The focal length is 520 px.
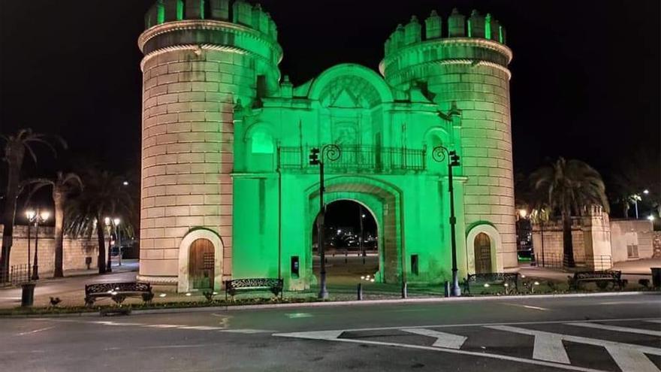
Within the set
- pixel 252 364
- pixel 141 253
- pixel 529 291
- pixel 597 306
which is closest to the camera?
pixel 252 364

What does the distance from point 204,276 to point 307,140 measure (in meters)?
8.58

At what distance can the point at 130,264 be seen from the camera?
6294cm

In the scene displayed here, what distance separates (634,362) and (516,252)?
22027 mm

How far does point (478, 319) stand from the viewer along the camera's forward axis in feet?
48.6

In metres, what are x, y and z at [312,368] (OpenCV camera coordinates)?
(-0.31, 3.20, 9.16)

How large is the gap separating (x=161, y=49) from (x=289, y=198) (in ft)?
34.1

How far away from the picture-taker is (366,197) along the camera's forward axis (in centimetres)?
3006

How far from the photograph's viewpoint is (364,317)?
15570 millimetres

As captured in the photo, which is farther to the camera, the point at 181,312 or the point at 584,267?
the point at 584,267

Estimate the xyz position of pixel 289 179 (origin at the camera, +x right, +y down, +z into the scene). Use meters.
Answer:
(-2.01, -0.33, 25.70)

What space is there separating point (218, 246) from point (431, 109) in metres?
13.4

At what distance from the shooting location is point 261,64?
93.5 ft

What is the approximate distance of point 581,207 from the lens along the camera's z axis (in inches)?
1519

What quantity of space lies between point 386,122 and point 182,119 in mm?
10477

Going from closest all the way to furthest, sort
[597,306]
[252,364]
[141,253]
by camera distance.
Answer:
[252,364] < [597,306] < [141,253]

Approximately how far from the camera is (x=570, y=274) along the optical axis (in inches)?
1321

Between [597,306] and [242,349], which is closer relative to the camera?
[242,349]

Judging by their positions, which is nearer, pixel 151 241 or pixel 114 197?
pixel 151 241

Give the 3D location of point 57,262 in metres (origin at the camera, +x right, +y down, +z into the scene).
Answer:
(-18.65, 5.23, 35.75)

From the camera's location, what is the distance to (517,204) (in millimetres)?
47844

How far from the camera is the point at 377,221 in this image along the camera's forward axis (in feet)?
99.2

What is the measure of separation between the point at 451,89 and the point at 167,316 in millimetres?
20430
